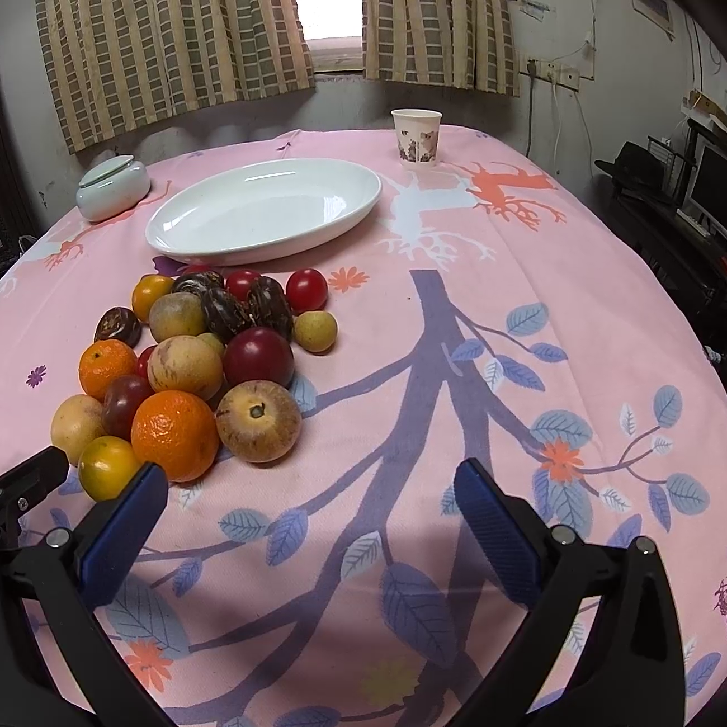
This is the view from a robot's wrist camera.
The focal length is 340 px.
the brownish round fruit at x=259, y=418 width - 4.0 cm
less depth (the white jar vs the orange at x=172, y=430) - the orange
